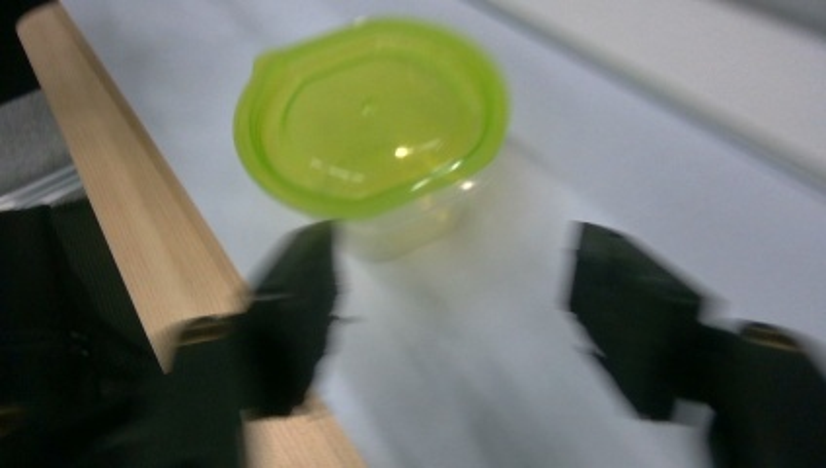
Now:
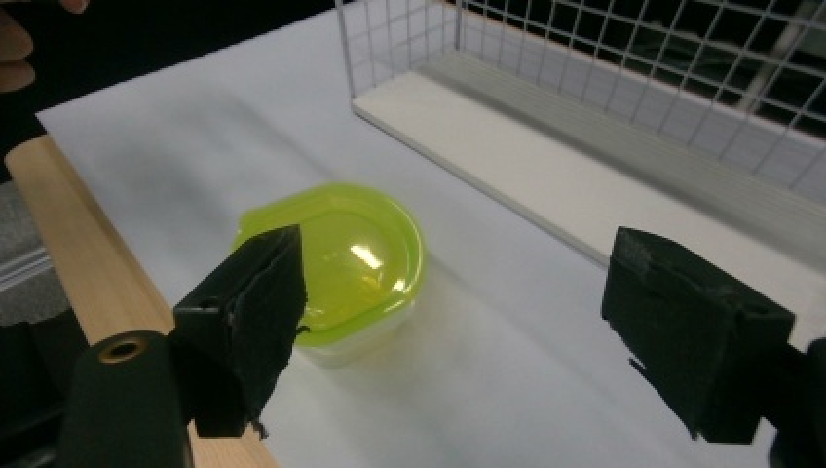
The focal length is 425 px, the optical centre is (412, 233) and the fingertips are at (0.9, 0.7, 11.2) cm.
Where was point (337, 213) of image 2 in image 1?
[386, 58]
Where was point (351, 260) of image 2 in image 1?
[400, 119]
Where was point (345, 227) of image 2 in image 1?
[395, 76]
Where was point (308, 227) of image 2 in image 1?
[345, 75]
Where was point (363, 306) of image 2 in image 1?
[411, 176]
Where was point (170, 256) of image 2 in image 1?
[186, 130]
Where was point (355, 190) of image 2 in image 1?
[409, 27]
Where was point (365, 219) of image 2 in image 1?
[423, 67]
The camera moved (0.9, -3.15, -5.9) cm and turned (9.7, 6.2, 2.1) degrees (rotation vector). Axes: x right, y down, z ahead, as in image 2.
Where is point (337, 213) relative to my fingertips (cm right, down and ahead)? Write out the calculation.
Match in image 1: (386, 58)
Lens distortion: small
Without the rotation = (386, 58) rotated by (-9.7, -6.2, -2.1) degrees = (337, 138)
Disparity in y = 138 - 213 = -75 px
Pixels from centre = 138 - 233 = -95 px
Depth = (focal length × move down - pixels from centre × move ahead) / disparity = (425 × (-3.15) - (-95) × (-5.9)) / (-75) = (-1338.75 - 560.5) / (-75) = -1899.25 / (-75) = 25.3 cm
Right of the camera = (x - centre x) × depth / focal length = (337 - 412) × 25.3 / 425 = -4.5 cm
Down from the camera = (y - centre y) × depth / focal length = (213 - 233) × 25.3 / 425 = -1.2 cm
From the fingertips = (right, down, depth) - fingertips = (-4.5, -1.2, 25.3) - (0.9, 0.7, 11.2) = (-5.4, -1.9, 14.1) cm
Between the fingers? no
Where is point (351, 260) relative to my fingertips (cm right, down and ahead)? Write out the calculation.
Match in image 1: (400, 119)
Lens distortion: small
Without the rotation = (400, 119) rotated by (-9.7, -6.2, -2.1) degrees = (352, 194)
Disparity in y = 194 - 260 = -66 px
Pixels from centre = 194 - 233 = -39 px
Depth = (focal length × move down - pixels from centre × move ahead) / disparity = (425 × (-3.15) - (-39) × (-5.9)) / (-66) = (-1338.75 - 230.1) / (-66) = -1568.85 / (-66) = 23.8 cm
Right of the camera = (x - centre x) × depth / focal length = (351 - 412) × 23.8 / 425 = -3.4 cm
Down from the camera = (y - centre y) × depth / focal length = (260 - 233) × 23.8 / 425 = 1.5 cm
From the fingertips = (right, down, depth) - fingertips = (-3.4, 1.5, 23.8) - (0.9, 0.7, 11.2) = (-4.3, 0.8, 12.6) cm
Between the fingers? no
